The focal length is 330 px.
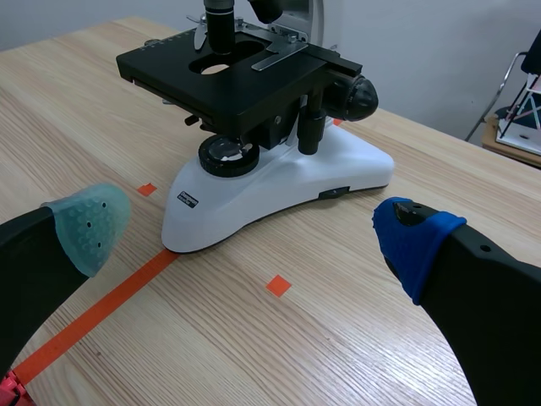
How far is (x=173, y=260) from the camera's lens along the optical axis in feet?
1.167

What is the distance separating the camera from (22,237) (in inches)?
3.10

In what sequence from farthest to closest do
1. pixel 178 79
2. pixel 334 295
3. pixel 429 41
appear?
pixel 429 41
pixel 334 295
pixel 178 79

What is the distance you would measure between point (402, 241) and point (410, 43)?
1350 millimetres

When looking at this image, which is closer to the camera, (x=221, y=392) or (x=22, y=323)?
(x=22, y=323)

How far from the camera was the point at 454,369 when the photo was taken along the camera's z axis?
0.291m

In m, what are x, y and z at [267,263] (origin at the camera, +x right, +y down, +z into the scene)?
(-0.009, 0.067, 0.357)

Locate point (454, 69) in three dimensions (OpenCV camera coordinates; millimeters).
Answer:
(668, -493, 1224)

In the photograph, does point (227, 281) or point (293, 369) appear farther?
point (227, 281)

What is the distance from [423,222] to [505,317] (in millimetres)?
31

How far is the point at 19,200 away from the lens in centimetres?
40.5

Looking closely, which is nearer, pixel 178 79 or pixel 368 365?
pixel 178 79

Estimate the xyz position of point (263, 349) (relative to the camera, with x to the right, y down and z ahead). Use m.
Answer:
(-0.011, 0.133, 0.296)

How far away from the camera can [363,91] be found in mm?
343

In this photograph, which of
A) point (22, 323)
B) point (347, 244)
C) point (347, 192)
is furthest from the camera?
point (347, 192)

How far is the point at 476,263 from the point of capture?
0.075 meters

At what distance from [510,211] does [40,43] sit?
94.3 centimetres

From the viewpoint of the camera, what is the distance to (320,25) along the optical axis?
301 millimetres

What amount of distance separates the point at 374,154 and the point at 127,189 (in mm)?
319

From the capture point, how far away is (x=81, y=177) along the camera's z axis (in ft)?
1.433

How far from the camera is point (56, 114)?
0.534 metres

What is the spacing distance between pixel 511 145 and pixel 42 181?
1.188m

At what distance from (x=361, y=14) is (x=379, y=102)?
36.0 cm
